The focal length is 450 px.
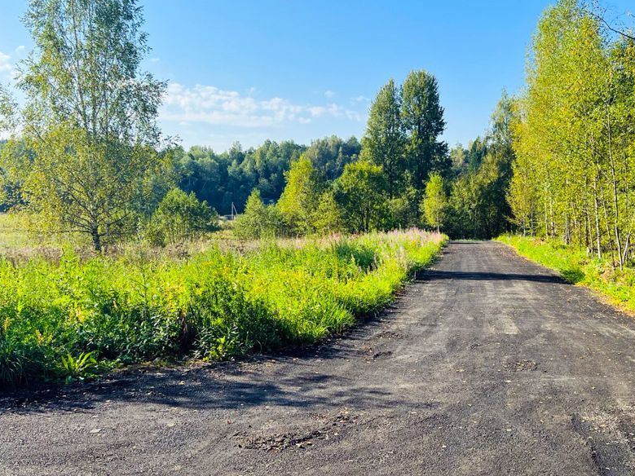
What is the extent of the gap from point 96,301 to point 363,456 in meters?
4.63

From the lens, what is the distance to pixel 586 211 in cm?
1696

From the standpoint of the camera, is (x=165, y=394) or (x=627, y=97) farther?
(x=627, y=97)

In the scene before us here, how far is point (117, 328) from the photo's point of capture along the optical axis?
6.20 m

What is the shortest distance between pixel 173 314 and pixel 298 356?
1898 millimetres

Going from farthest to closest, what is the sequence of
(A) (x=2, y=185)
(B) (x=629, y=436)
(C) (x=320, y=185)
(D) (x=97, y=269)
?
1. (C) (x=320, y=185)
2. (A) (x=2, y=185)
3. (D) (x=97, y=269)
4. (B) (x=629, y=436)

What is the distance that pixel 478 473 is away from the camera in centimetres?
309

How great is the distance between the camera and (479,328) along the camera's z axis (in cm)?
787

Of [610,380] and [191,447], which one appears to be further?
[610,380]

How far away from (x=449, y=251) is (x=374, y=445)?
2728cm

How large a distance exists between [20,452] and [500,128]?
58.5m

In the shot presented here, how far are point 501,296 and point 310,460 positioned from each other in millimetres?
9313

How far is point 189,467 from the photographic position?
330 centimetres

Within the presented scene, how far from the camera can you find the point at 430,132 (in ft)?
191

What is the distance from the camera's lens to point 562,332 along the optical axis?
7383 mm

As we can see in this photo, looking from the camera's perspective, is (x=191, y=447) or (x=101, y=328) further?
(x=101, y=328)

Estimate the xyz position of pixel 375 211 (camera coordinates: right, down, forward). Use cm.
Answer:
(569, -257, 4347)

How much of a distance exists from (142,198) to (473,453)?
17698 millimetres

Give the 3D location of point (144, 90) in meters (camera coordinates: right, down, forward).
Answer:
(-6.99, -6.01, 18.78)

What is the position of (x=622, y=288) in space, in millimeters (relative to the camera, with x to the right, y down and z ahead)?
(7649, 1259, 10802)

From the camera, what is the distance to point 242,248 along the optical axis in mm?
14201

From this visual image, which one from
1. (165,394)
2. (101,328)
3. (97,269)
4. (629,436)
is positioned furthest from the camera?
(97,269)

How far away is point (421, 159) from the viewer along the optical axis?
58429 millimetres
